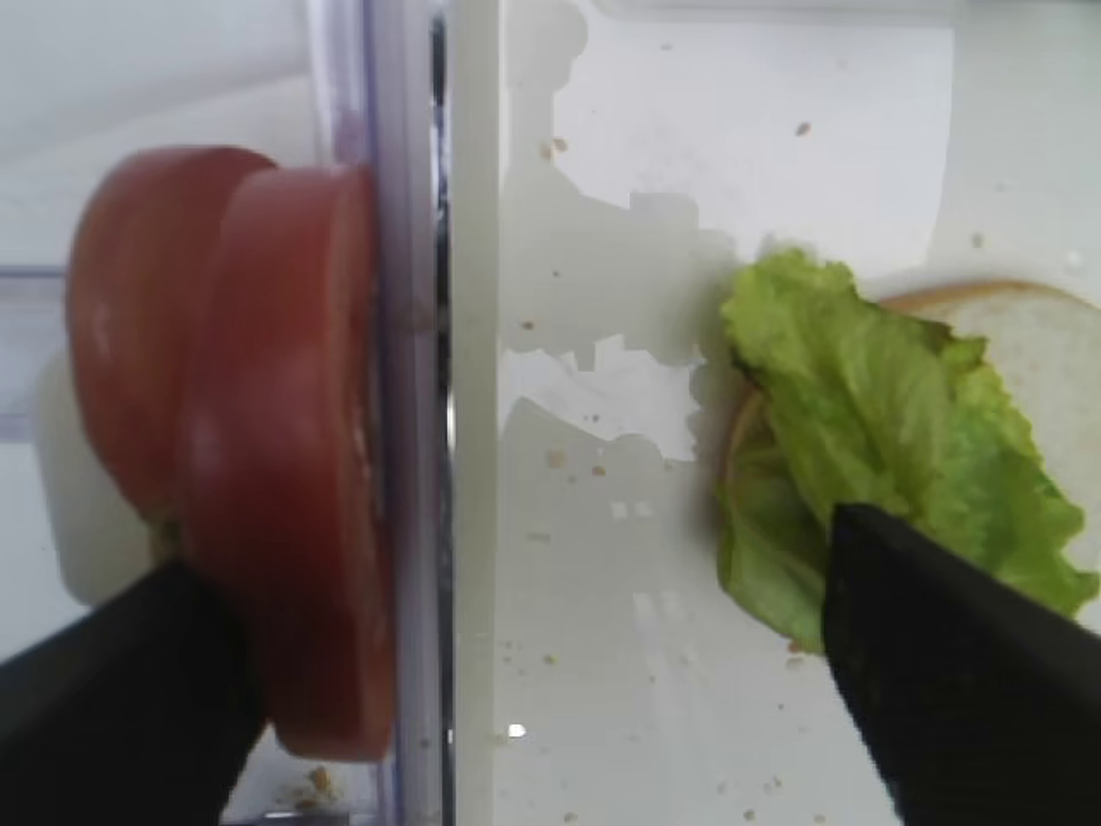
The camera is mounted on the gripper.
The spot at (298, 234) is 0.059 m above the countertop.
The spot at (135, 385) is 0.068 m above the countertop.
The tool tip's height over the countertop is 0.056 m.
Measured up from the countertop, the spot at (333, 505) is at 0.075 m.
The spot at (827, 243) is 0.000 m above the countertop.
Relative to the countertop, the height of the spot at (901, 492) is 0.041 m.
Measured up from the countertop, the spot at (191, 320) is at 0.063 m.
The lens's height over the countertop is 0.160 m.
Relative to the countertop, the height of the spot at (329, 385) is 0.072 m.
